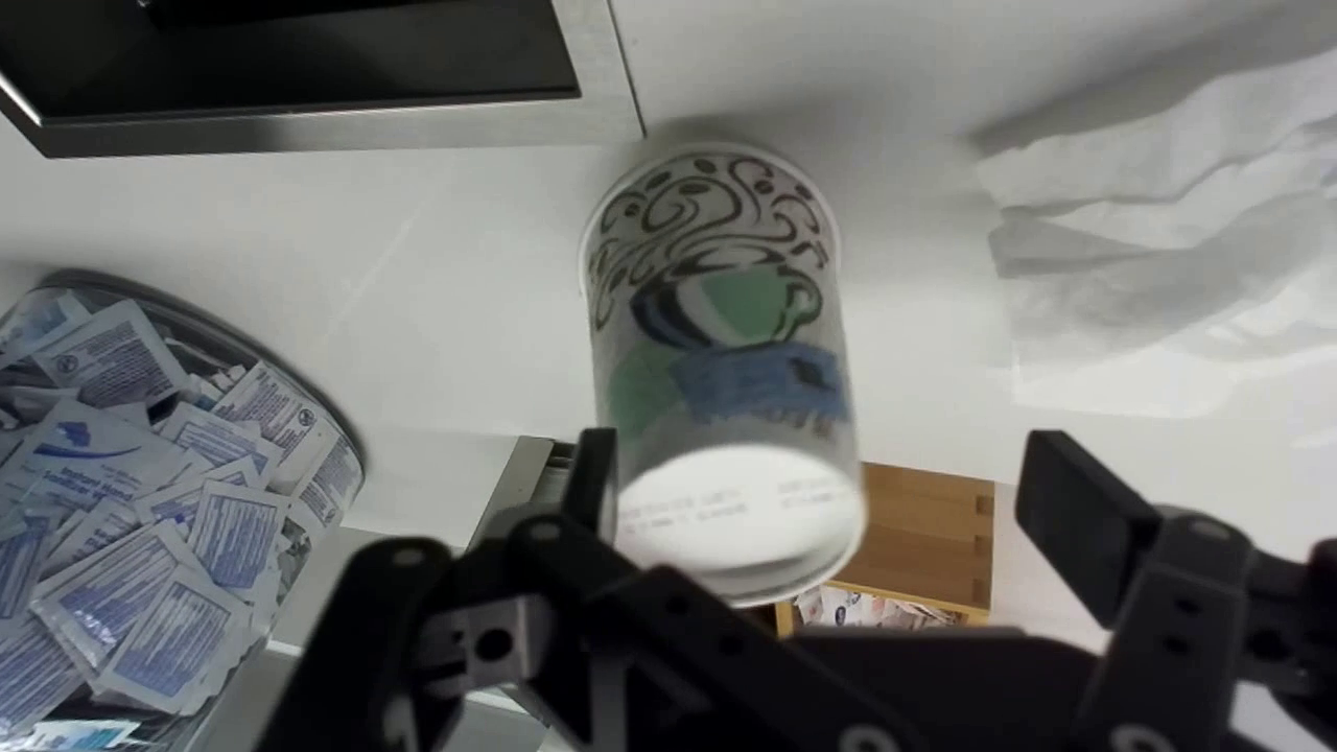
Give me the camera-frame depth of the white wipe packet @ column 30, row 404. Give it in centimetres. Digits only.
36.8
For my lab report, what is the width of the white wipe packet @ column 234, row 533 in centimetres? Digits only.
4.5
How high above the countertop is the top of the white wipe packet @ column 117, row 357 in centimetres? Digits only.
6.1
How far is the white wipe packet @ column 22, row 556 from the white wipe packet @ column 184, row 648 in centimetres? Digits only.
8.1
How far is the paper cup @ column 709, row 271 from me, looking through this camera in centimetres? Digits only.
20.0
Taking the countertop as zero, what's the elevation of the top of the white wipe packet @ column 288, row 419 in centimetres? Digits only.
5.5
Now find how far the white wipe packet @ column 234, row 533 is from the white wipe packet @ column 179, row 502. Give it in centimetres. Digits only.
3.2
